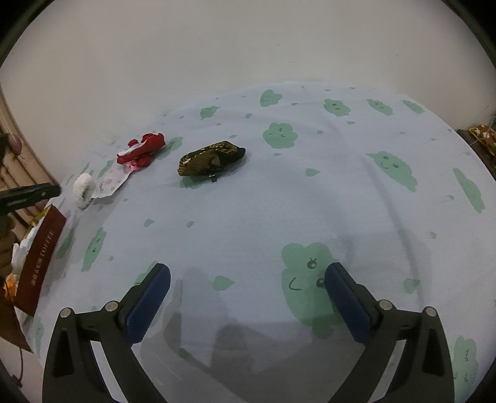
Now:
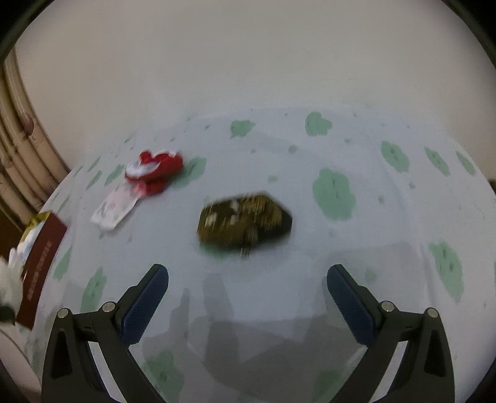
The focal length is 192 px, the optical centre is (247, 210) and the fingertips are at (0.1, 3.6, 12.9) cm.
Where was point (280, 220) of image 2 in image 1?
[236, 149]
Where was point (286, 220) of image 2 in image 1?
[240, 149]
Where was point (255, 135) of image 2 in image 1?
[219, 114]
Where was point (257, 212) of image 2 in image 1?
[218, 147]
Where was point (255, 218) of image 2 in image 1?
[216, 149]
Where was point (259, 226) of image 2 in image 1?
[220, 152]
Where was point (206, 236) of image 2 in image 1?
[183, 170]
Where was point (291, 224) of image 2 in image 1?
[245, 152]
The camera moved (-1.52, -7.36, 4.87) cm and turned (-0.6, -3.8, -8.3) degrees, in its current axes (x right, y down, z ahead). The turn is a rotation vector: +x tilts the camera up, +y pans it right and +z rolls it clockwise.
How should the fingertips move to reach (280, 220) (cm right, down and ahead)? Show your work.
Match in image 1: (236, 149)
Lens distortion: small
Without the rotation = (236, 149) rotated by (0.6, 3.8, 8.3) degrees = (258, 147)
Shift in y = 147 − 220 = -73 px
Pixels from centre = 147 − 210 = -63 px
Depth = (focal length × move down − pixels from centre × move ahead) ÷ shift = (192 × (-7.36) − (-63) × 4.87) ÷ (-73) = (-1413.12 − (-306.81)) ÷ (-73) = -1106.31 ÷ (-73) = 15.2 cm
Right of the camera = (x − centre x) × depth ÷ focal length = (280 − 247) × 15.2 ÷ 192 = 2.6 cm
Down from the camera = (y − centre y) × depth ÷ focal length = (220 − 210) × 15.2 ÷ 192 = 0.8 cm
Offset = (right, down, depth) − fingertips = (2.6, 0.8, 15.2) − (0.1, 3.6, 12.9) = (2.5, -2.8, 2.3) cm
Between the fingers? no
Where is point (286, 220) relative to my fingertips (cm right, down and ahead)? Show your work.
Match in image 1: (240, 149)
Lens distortion: small
Without the rotation = (240, 149) rotated by (0.6, 3.8, 8.3) degrees = (262, 147)
Shift in y = 147 − 220 = -73 px
Pixels from centre = 147 − 210 = -63 px
Depth = (focal length × move down − pixels from centre × move ahead) ÷ shift = (192 × (-7.36) − (-63) × 4.87) ÷ (-73) = (-1413.12 − (-306.81)) ÷ (-73) = -1106.31 ÷ (-73) = 15.2 cm
Right of the camera = (x − centre x) × depth ÷ focal length = (286 − 247) × 15.2 ÷ 192 = 3.1 cm
Down from the camera = (y − centre y) × depth ÷ focal length = (220 − 210) × 15.2 ÷ 192 = 0.8 cm
Offset = (right, down, depth) − fingertips = (3.1, 0.8, 15.2) − (0.1, 3.6, 12.9) = (3.0, -2.8, 2.3) cm
Between the fingers? no
